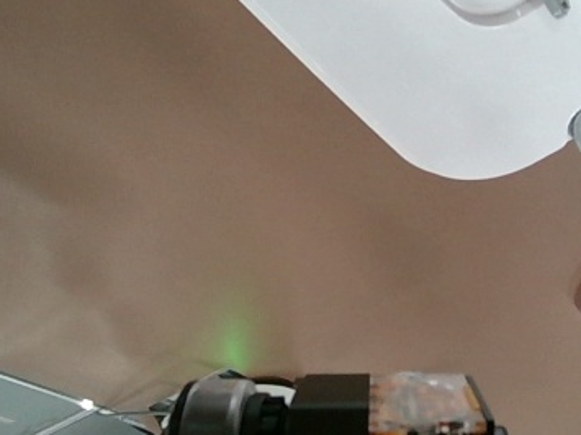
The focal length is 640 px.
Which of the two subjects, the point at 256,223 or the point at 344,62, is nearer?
the point at 344,62

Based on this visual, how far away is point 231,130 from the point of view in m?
0.54

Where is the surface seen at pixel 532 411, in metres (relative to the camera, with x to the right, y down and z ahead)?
(0.400, 0.321, 0.999)

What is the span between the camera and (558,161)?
569 millimetres

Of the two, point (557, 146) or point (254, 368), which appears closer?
point (557, 146)

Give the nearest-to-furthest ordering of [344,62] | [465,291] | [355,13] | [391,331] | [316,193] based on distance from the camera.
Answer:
[355,13] → [344,62] → [316,193] → [465,291] → [391,331]

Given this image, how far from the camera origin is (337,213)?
0.62 m

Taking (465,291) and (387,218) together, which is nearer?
(387,218)

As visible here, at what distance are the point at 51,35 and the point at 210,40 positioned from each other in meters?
0.11

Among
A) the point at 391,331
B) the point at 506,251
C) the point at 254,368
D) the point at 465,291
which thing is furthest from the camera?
the point at 254,368

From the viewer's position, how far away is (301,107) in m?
0.52

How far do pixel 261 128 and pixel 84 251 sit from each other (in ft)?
0.77

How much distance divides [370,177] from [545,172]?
16.9cm

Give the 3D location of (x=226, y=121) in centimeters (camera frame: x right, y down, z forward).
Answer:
(-5.0, -7.8, 52.9)

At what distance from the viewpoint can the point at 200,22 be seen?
0.46 metres

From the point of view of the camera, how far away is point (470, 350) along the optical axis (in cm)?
83.7

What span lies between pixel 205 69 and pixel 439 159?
0.21m

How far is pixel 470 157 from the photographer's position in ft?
1.16

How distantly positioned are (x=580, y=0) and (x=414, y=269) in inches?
17.39

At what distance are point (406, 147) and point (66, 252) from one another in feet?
1.38

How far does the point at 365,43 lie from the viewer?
0.980 feet

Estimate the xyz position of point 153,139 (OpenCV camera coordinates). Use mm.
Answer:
(-112, -64, 544)

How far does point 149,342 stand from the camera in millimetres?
784
